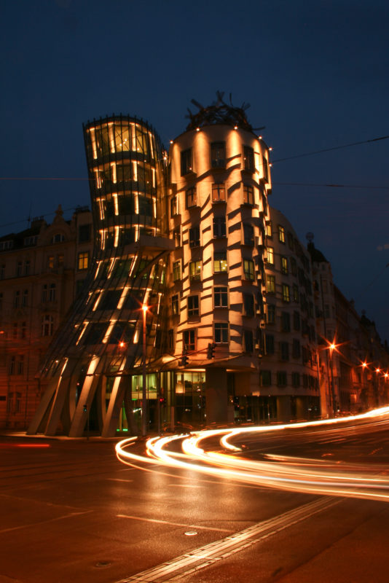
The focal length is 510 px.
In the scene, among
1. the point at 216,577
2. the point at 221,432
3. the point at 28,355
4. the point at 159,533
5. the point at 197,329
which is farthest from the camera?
the point at 28,355

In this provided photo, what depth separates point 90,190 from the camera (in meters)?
49.6

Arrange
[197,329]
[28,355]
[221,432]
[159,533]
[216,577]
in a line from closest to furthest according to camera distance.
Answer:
[216,577]
[159,533]
[221,432]
[197,329]
[28,355]

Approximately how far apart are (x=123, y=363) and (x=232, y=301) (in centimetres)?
1097

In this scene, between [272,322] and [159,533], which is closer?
[159,533]

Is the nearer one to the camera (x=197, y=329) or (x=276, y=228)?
(x=197, y=329)

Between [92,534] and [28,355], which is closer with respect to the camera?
[92,534]

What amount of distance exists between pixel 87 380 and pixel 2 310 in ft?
77.1

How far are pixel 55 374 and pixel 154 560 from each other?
35.3 meters

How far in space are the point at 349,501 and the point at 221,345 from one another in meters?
32.2

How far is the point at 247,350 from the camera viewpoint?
43.2 metres

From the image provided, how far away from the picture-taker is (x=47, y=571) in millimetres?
6320

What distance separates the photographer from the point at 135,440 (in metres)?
31.8

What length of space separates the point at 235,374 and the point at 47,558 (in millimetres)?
40934

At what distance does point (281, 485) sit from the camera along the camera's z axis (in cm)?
1220

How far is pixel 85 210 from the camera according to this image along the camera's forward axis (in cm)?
5875

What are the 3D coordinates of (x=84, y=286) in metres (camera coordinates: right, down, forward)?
(-9.86, -0.49, 46.00)

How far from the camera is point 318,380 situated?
214 feet

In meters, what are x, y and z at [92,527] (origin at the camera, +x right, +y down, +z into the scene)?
(-1.72, 3.95, 8.58)

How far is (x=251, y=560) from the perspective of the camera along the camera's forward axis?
6582 millimetres

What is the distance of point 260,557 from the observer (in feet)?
21.9

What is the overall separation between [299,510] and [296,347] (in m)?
45.7

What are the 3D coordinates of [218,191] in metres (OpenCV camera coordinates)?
(2.13, -9.00, 45.97)
